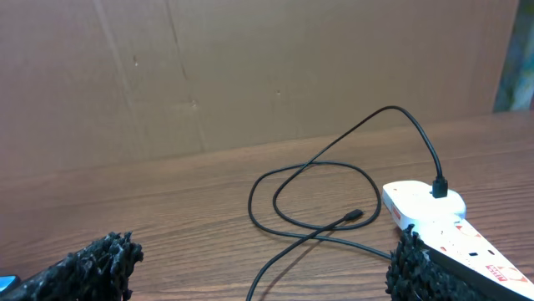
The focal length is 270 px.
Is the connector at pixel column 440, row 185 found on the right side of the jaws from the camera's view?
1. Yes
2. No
1
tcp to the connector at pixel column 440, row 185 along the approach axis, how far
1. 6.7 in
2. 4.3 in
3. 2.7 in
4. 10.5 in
1
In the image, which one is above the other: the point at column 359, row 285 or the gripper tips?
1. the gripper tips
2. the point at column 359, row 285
1
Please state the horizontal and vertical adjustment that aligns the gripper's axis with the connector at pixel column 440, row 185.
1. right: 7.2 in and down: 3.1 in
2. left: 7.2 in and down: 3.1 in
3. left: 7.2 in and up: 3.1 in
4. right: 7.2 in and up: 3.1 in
1
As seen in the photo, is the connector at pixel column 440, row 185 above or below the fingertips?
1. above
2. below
1
